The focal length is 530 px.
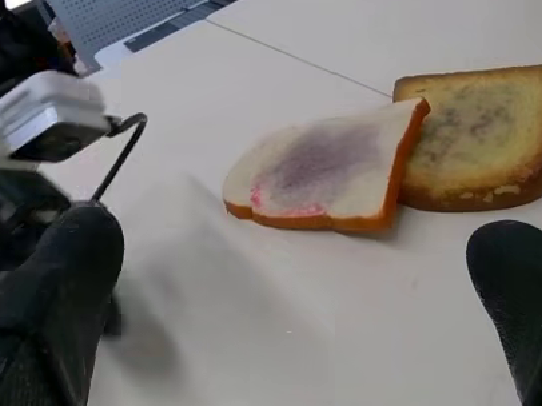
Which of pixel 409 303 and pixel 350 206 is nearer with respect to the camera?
pixel 409 303

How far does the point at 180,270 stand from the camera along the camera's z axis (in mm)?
339

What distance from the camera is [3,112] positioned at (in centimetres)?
24.5

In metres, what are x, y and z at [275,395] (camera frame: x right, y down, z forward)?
(0.002, 0.092, 0.251)

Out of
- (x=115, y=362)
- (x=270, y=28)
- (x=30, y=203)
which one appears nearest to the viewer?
(x=30, y=203)

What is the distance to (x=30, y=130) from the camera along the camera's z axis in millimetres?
242

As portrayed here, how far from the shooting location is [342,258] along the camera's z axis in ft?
1.015

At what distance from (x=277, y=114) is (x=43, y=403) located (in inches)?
16.04

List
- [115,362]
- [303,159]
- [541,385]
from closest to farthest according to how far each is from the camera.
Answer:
[541,385] → [115,362] → [303,159]

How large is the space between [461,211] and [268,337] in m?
0.133

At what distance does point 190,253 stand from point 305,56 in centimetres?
27.4

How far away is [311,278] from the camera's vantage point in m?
0.304

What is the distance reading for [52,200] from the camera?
26.1 cm

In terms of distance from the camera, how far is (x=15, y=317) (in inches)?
2.61

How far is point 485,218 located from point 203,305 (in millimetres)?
169

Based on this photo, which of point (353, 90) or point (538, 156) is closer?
point (538, 156)

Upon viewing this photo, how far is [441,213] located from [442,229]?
0.044 feet

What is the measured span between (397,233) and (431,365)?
90 mm

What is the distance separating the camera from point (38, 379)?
0.221 feet

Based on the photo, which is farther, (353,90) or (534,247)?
(353,90)

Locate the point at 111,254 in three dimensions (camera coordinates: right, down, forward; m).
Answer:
(-0.030, 0.010, 0.098)

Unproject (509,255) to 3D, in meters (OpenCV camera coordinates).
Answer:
(0.040, 0.009, 0.090)

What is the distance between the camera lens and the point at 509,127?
331 millimetres
